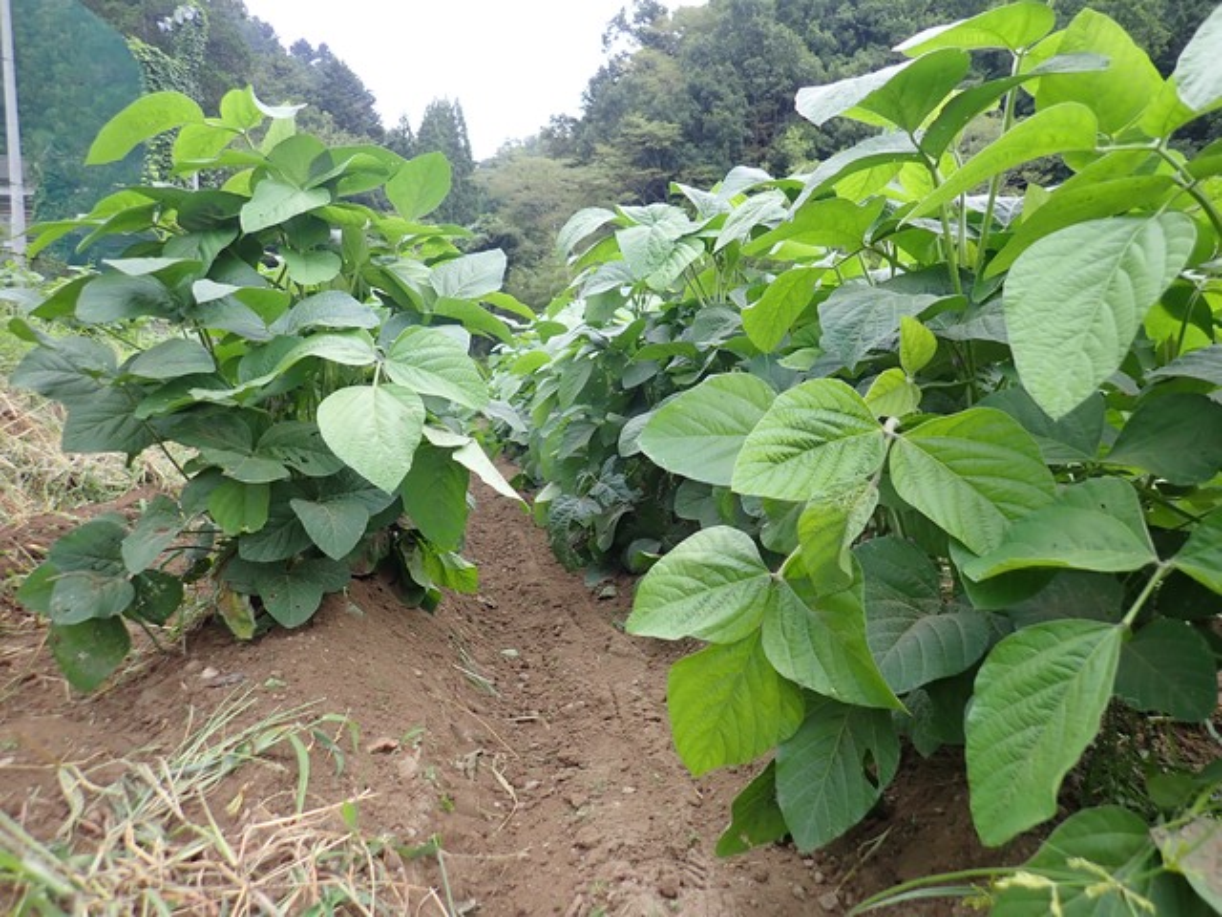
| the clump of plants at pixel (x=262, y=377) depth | 0.933 meters |
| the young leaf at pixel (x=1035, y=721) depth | 0.482 meters |
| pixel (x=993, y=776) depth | 0.480 meters |
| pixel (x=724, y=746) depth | 0.616 meters |
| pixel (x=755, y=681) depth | 0.612 meters |
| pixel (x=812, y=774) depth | 0.646 meters |
